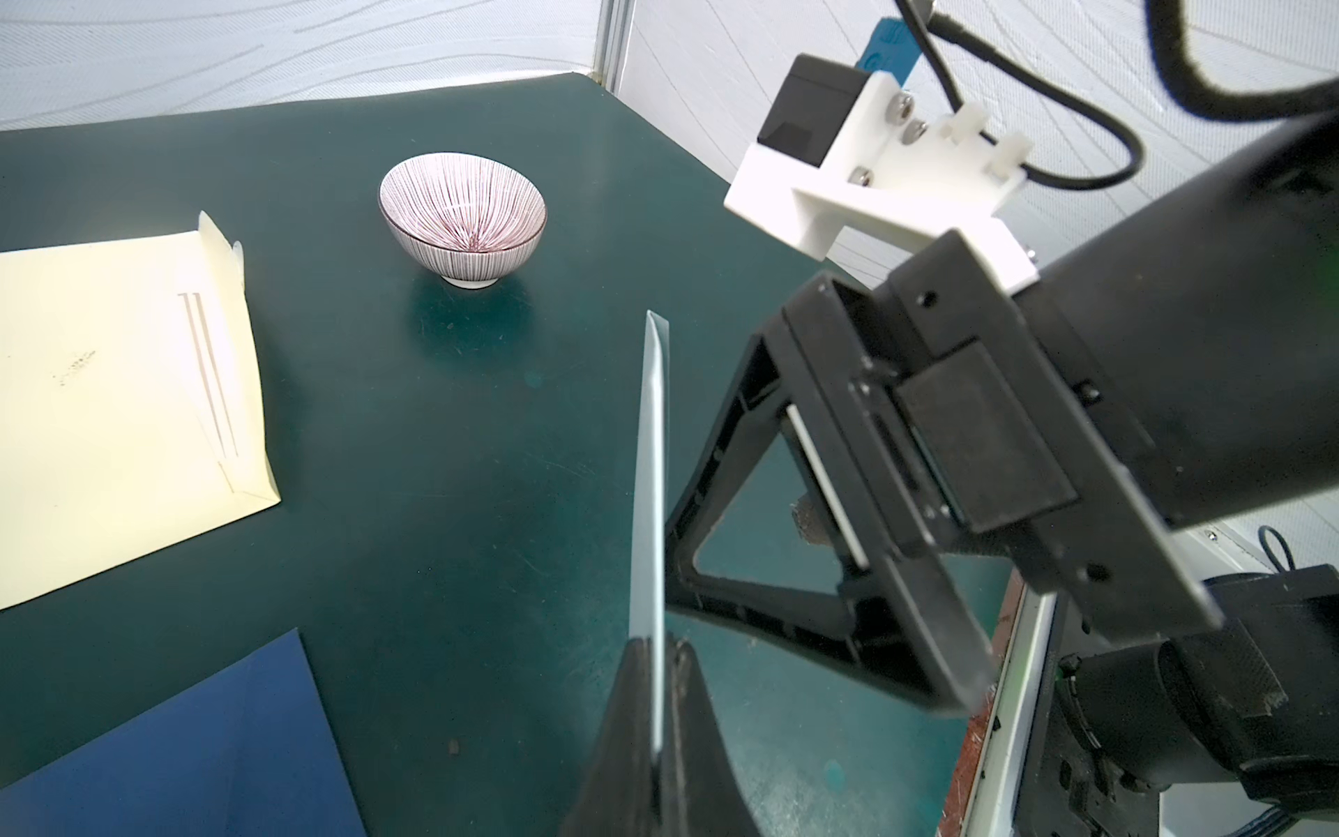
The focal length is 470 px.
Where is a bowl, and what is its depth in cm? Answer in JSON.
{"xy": [462, 207], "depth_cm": 37.6}
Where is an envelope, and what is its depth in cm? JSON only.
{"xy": [225, 762], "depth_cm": 18.5}
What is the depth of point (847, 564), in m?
0.09
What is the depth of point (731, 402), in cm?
11.4
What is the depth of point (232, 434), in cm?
25.5
